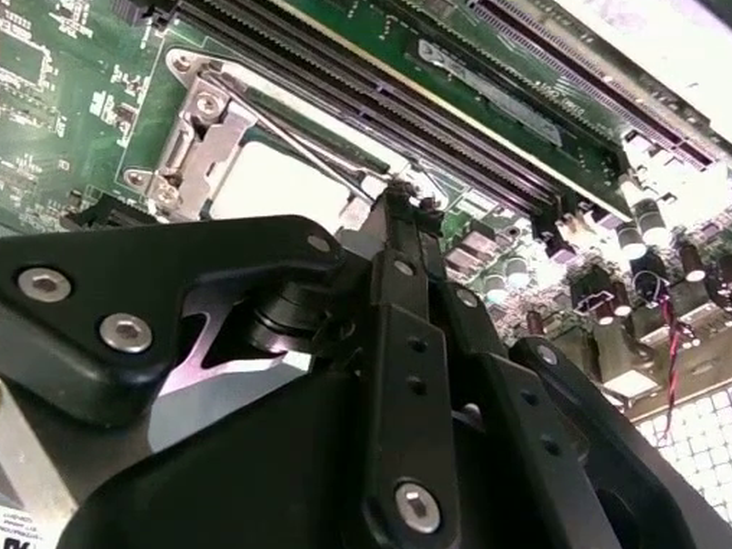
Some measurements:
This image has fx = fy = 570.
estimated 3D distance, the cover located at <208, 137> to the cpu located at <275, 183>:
26 mm
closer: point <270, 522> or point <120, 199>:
point <270, 522>
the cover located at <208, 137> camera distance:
182 mm
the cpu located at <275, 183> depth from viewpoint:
193 mm
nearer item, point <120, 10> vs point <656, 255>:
point <120, 10>
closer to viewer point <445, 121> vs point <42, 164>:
point <445, 121>
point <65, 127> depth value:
194 mm
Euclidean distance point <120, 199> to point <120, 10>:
92 mm
